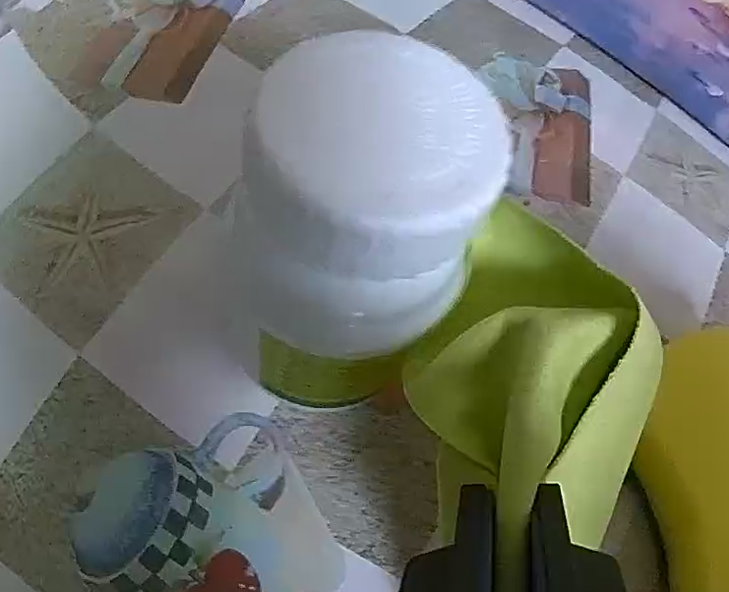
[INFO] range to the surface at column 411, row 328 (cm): 13.1
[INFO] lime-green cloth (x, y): column 534, row 382
